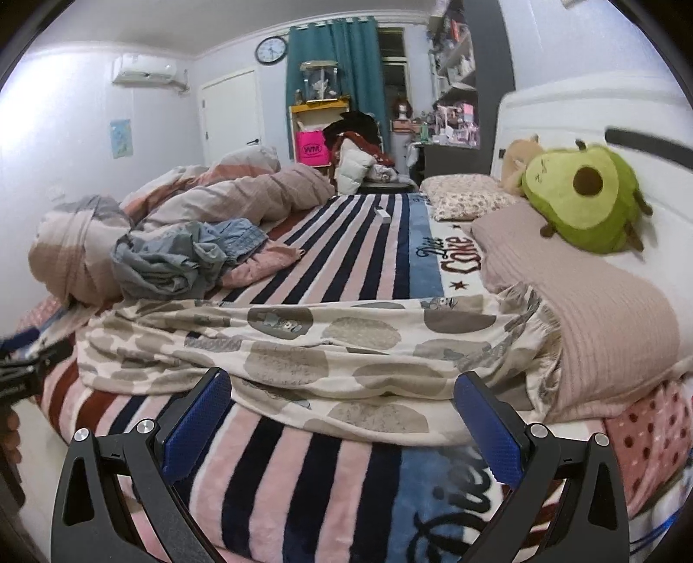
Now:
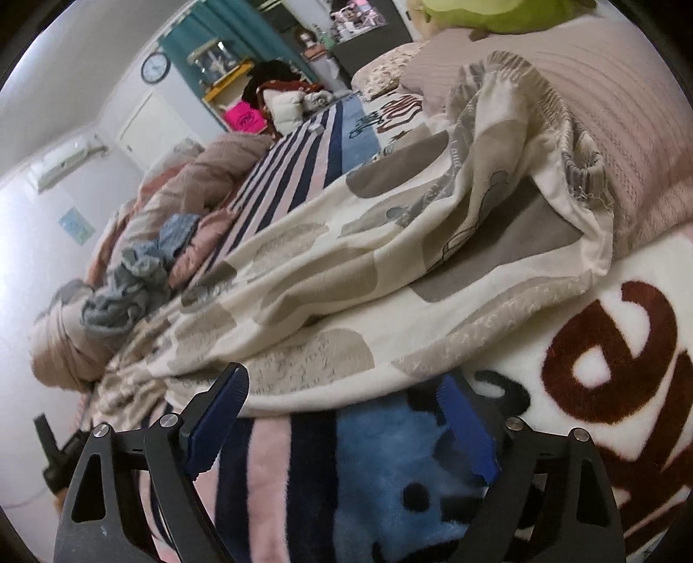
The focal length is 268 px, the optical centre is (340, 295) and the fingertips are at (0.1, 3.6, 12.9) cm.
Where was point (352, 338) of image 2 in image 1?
[416, 414]
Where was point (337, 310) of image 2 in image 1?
[406, 396]
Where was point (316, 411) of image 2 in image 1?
[392, 444]
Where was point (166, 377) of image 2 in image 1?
[236, 377]
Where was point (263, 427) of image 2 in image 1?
[351, 445]
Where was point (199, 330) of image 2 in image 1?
[288, 358]
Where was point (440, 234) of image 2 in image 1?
[478, 383]
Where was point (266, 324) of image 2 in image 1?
[368, 387]
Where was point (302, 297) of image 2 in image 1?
[397, 382]
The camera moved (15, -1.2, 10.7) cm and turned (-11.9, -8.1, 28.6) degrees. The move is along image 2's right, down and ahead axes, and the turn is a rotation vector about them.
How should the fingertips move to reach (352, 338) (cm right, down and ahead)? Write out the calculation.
Match in image 1: (416, 414)
Lens distortion: too large to triangulate
Depth ≈ 15.4 cm
Right of the camera = (x - centre x) * depth / focal length = (352 - 340) * 15.4 / 268 = 0.7 cm
Down from the camera = (y - centre y) * depth / focal length = (338 - 295) * 15.4 / 268 = 2.5 cm
Offset = (right, down, depth) - fingertips = (0.7, 2.5, 15.4) - (0.1, 3.6, 12.9) = (0.6, -1.1, 2.5) cm
Between the fingers? no
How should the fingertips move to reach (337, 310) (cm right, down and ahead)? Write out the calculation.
Match in image 1: (406, 396)
Lens distortion: too large to triangulate
Depth ≈ 17.5 cm
Right of the camera = (x - centre x) * depth / focal length = (337 - 340) * 17.5 / 268 = -0.2 cm
Down from the camera = (y - centre y) * depth / focal length = (310 - 295) * 17.5 / 268 = 1.0 cm
Offset = (right, down, depth) - fingertips = (-0.2, 1.0, 17.5) - (0.1, 3.6, 12.9) = (-0.3, -2.6, 4.6) cm
Between the fingers? no
